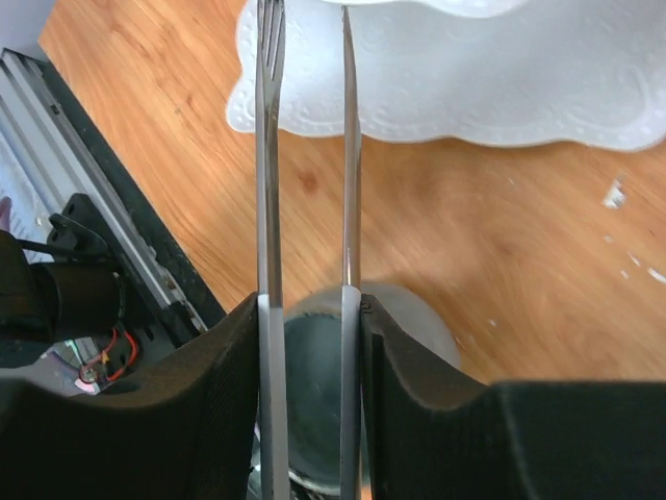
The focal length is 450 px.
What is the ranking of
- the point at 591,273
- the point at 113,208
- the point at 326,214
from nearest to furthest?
the point at 591,273, the point at 326,214, the point at 113,208

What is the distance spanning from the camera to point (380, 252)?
273 mm

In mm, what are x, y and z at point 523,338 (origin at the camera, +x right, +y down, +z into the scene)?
(100, 46, 235)

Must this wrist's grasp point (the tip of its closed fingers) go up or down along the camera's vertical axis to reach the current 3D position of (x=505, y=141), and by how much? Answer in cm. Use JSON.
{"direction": "up", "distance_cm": 7.4}

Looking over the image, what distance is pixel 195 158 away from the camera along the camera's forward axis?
1.133 feet

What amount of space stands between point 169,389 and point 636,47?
0.783 ft

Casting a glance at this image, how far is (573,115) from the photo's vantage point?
0.21 m

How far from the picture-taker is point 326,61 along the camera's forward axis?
0.891 ft

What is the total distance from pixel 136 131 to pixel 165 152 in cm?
4.2

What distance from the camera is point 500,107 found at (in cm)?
23.2

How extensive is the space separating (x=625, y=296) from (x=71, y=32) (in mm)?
500

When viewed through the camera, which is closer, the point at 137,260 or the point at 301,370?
the point at 301,370

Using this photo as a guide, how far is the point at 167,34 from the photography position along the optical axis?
0.36 metres

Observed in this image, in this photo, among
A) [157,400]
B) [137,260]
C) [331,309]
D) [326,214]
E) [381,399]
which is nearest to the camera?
[157,400]

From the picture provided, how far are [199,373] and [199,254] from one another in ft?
0.89

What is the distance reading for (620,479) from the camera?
3.0 cm

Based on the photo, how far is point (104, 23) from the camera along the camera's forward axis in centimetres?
39.9

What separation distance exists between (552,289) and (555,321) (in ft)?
0.05

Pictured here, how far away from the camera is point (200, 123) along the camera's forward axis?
1.125 ft

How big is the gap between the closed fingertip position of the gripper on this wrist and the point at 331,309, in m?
0.05

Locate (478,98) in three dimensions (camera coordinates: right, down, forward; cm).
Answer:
(7.8, -8.1, 23.8)

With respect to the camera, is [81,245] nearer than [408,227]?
No

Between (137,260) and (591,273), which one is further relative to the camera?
(137,260)

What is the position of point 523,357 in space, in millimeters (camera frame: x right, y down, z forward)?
(100, 57, 235)

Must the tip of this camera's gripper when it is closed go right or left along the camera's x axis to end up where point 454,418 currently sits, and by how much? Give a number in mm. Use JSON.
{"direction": "right", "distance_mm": 18}

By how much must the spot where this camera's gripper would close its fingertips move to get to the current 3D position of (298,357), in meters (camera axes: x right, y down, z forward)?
(-0.010, 0.030, 0.055)

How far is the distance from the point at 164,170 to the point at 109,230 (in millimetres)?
81
